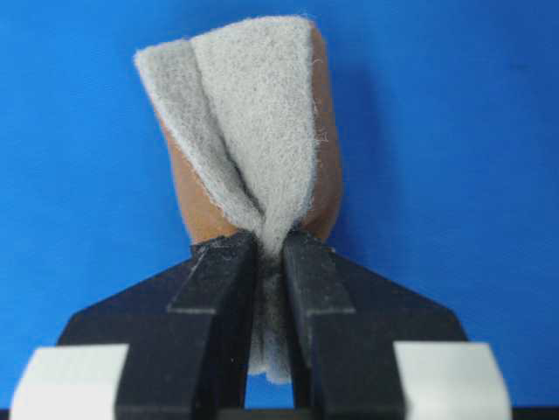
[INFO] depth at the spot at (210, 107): 16 cm
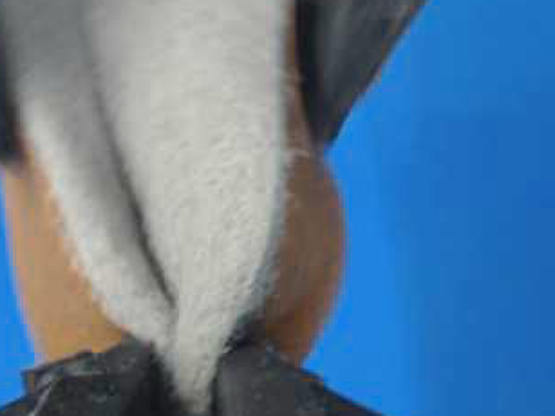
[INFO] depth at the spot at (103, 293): 15 cm
